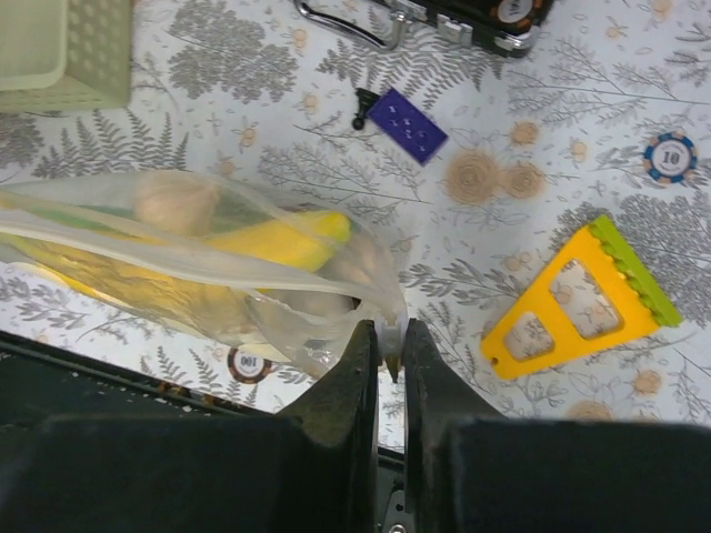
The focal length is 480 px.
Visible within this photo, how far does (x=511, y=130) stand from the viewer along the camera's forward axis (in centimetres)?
38.5

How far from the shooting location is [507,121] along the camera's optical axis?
38.6 centimetres

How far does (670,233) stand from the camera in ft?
1.171

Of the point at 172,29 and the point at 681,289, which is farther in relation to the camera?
the point at 172,29

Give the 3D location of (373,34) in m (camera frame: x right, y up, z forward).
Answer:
(0.016, 0.198, 0.411)

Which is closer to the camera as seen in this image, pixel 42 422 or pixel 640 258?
pixel 640 258

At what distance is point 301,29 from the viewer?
425mm

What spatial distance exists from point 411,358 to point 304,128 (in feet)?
1.135

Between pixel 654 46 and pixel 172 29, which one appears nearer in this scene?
pixel 654 46

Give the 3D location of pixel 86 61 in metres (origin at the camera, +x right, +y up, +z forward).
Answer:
(-0.211, 0.162, 0.396)

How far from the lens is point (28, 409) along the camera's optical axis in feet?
1.525

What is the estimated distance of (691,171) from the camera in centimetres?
35.3

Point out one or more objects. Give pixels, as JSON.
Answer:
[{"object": "zipper", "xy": [176, 259]}]

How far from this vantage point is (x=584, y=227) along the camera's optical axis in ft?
1.170

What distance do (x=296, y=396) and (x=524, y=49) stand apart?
1.103 feet

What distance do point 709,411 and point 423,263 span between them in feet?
0.824

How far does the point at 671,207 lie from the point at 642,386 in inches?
5.67

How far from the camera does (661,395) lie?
1.164 feet
